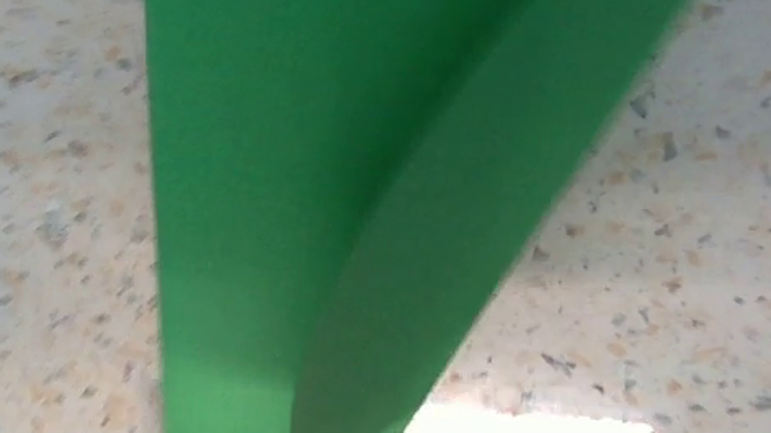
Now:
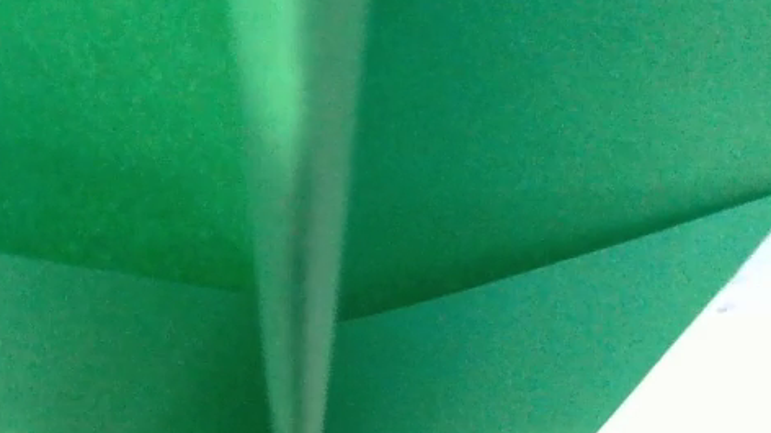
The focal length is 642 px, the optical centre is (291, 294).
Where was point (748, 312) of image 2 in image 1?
out of view
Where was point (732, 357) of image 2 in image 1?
out of view
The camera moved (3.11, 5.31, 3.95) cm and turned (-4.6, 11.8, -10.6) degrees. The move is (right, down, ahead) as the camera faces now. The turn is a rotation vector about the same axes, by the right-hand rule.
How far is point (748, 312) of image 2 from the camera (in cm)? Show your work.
Match in image 1: out of view, so can't triangulate
Estimated depth ~ 10.2 cm
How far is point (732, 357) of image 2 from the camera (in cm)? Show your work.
Match in image 1: out of view, so can't triangulate
Estimated depth ~ 10.5 cm
